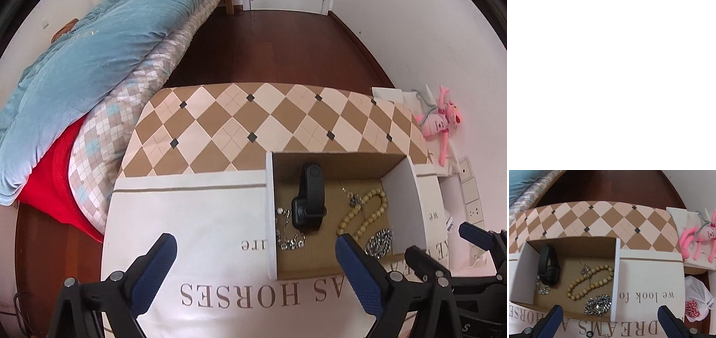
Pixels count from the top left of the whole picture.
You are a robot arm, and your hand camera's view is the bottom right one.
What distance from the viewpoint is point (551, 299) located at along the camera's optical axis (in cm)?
19.5

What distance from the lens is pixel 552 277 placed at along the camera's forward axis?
0.192 m

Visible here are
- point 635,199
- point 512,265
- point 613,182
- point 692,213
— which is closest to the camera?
point 512,265

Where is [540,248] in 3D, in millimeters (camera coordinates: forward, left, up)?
(205, 148, 16)

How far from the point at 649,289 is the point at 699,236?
0.603 meters

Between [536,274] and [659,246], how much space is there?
28.7 cm

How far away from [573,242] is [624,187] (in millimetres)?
1244

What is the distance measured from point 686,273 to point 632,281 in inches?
22.50

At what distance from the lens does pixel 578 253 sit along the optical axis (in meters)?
0.221

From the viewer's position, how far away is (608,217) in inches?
11.49

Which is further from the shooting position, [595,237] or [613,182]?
[613,182]

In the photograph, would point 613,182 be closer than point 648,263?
No

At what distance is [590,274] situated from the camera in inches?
8.42

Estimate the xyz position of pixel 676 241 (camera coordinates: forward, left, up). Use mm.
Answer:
(262, -163, 38)

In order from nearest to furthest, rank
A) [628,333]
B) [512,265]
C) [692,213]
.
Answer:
[628,333] < [512,265] < [692,213]

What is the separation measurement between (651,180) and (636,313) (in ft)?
5.486

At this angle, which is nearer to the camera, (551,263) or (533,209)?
(551,263)

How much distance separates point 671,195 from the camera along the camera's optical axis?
1144 millimetres

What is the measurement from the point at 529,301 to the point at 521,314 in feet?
0.186

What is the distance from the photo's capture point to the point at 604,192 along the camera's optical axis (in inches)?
42.84

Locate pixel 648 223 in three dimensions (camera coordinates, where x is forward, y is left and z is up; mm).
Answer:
(285, -95, 84)

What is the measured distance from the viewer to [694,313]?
40.8 cm

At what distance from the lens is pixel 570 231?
271mm
